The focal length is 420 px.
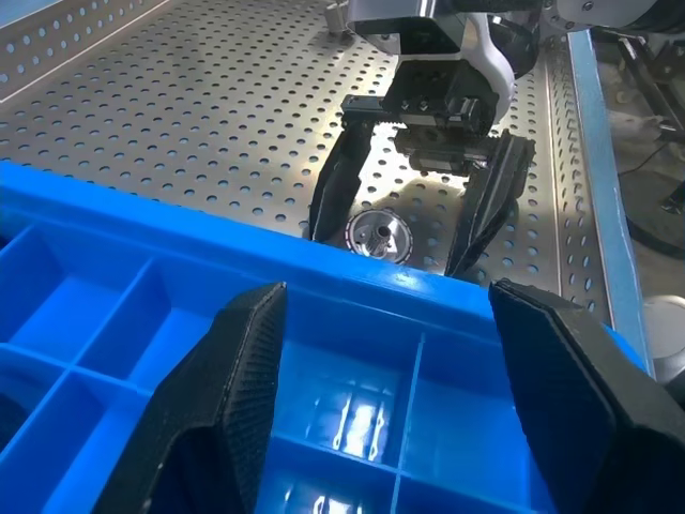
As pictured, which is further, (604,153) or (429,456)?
(604,153)

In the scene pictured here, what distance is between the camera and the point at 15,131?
0.289 meters

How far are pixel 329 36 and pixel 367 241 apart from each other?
29.7 centimetres

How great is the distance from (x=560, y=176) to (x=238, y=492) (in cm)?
31.0

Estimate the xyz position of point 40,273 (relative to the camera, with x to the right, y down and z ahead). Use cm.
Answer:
(-13.2, 0.6, 18.3)

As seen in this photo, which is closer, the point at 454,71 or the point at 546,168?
the point at 454,71

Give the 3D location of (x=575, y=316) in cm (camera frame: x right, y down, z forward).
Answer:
(4.3, 1.0, 7.6)

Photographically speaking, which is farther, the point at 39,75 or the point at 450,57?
the point at 39,75

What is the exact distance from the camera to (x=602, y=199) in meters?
0.268

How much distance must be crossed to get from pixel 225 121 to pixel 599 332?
301 millimetres

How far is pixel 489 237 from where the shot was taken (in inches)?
7.58

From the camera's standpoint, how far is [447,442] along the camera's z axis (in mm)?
161

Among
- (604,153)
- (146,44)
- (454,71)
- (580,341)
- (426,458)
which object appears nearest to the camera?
(580,341)

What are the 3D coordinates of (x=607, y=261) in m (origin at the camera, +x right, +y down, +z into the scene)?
(0.146, 0.001, 0.228)

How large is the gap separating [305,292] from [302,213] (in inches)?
3.84

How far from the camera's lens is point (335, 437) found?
162mm

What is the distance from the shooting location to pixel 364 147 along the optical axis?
243 mm

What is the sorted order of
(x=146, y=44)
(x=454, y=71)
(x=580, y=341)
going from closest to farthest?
(x=580, y=341)
(x=454, y=71)
(x=146, y=44)

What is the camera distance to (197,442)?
2.39 inches

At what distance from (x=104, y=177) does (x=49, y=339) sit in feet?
0.424

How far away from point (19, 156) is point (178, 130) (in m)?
0.101

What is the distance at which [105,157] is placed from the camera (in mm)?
278

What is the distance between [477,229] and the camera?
0.185 m
